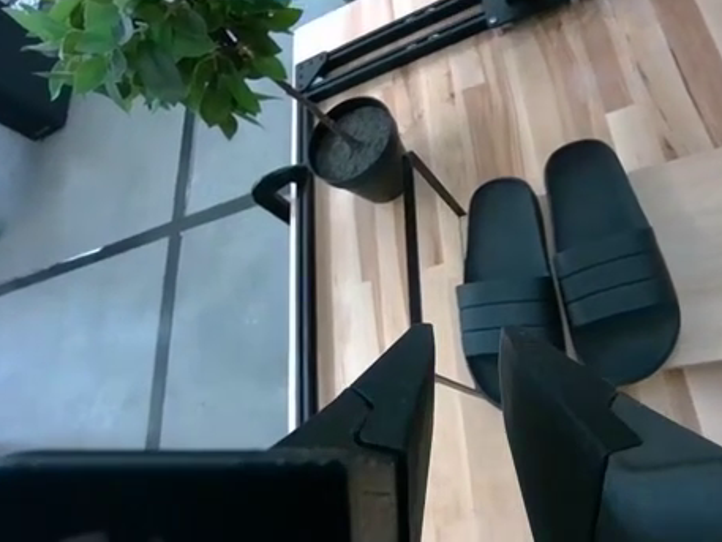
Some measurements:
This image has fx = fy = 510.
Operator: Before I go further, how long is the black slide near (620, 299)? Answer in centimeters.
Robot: 23.6 cm
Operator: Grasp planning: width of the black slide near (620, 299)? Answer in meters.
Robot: 0.087 m
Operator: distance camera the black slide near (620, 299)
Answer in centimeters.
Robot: 43.6 cm
